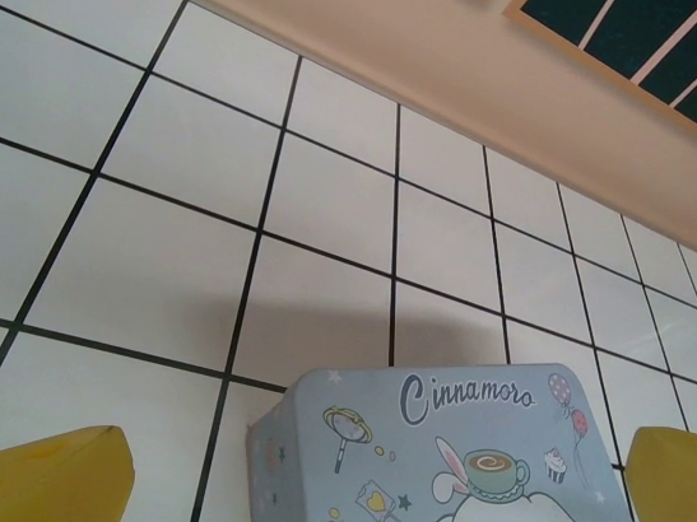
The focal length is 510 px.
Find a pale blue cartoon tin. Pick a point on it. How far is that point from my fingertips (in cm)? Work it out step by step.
Where the fingertips would meet: at (379, 450), depth ≈ 9.4 cm
Pale blue cartoon tin: at (458, 467), depth ≈ 21.7 cm
Ahead = object depth - fingertip depth = 21.7 - 9.4 = 12.3 cm
Right of the fingertips ≈ 3.6 cm
Down from the fingertips ≈ 5.2 cm
Distance = √(ahead² + right² + down²) = √(12.3² + 3.6² + 5.2²) = 13.8 cm
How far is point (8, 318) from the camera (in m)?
0.231
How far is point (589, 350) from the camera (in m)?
0.426
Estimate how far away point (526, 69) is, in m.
0.480
